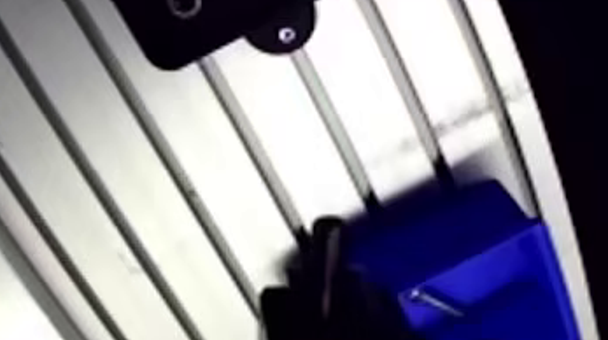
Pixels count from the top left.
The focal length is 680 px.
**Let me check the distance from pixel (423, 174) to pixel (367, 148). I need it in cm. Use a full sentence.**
Measured point to point, pixel (423, 174) and pixel (367, 148) are 4.1 centimetres apart.

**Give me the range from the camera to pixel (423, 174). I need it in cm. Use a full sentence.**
Looking through the camera, pixel (423, 174) is about 42.4 centimetres away.

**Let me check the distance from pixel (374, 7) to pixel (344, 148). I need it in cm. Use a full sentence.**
The actual distance between pixel (374, 7) and pixel (344, 148) is close to 9.0 centimetres.

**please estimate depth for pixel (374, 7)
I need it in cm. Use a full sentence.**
Pixel (374, 7) lies at roughly 39.1 centimetres from the camera.

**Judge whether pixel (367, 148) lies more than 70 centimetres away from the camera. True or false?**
false

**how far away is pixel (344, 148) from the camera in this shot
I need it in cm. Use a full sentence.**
Pixel (344, 148) has a depth from the camera of 42.2 centimetres.

